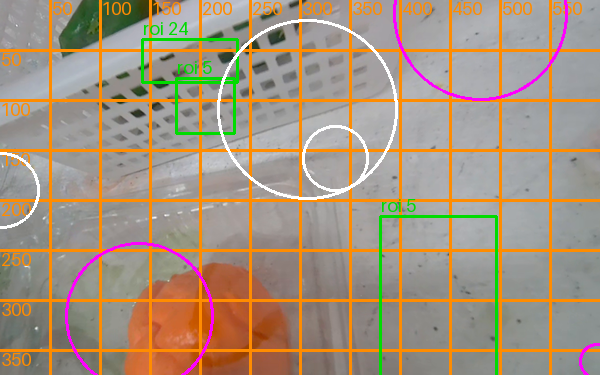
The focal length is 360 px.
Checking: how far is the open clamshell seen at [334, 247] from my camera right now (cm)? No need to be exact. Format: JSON {"value_cm": 18}
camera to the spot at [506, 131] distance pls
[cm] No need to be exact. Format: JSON {"value_cm": 19}
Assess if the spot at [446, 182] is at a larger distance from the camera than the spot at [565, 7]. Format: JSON {"value": false}
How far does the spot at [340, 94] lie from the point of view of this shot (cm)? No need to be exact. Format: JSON {"value_cm": 20}
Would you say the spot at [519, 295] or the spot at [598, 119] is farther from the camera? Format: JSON {"value": "spot at [598, 119]"}
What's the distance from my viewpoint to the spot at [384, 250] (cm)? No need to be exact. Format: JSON {"value_cm": 17}
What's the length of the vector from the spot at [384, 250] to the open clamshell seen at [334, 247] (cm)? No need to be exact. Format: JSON {"value_cm": 2}
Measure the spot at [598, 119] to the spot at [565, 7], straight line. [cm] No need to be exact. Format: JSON {"value_cm": 6}
